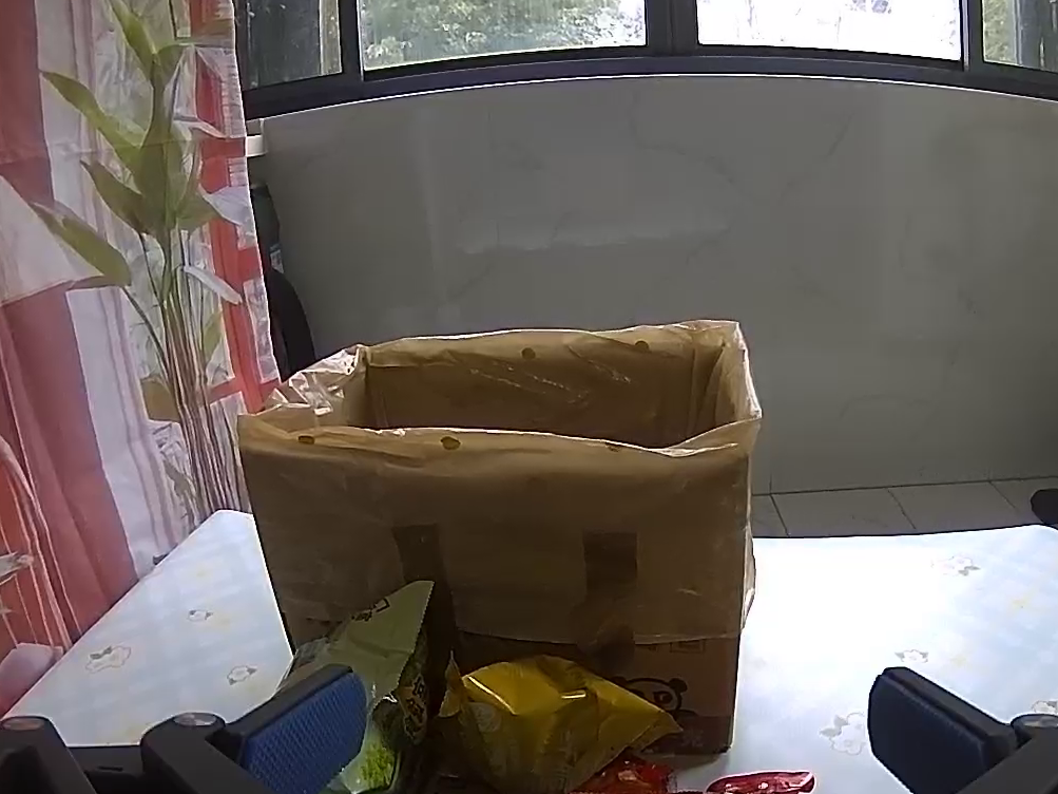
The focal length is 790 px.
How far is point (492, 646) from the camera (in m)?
0.457
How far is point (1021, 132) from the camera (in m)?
1.517
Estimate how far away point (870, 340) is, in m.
1.735
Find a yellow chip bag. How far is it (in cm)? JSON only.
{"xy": [539, 724], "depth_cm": 38.1}
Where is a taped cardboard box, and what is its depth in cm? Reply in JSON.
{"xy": [568, 481], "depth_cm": 40.0}
